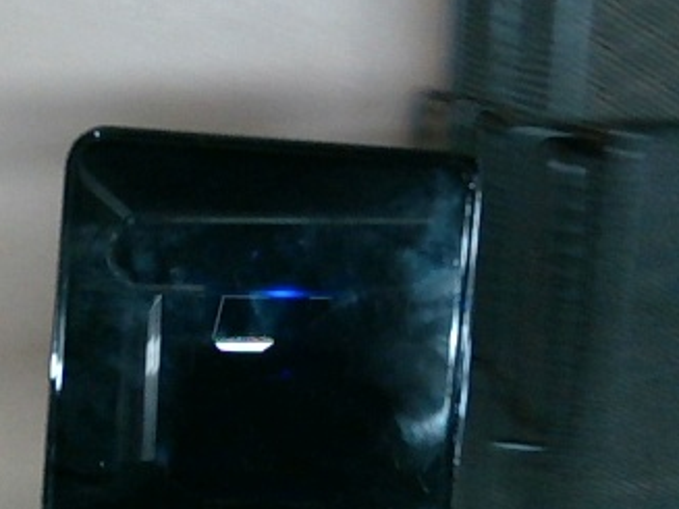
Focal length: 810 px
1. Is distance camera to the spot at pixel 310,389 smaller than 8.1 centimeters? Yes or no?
No
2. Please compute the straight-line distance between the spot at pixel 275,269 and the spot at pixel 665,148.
Approximately 26.4 centimeters
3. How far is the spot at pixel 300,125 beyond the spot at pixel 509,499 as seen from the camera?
Approximately 7.7 centimeters
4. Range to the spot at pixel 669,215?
Approximately 35.9 centimeters
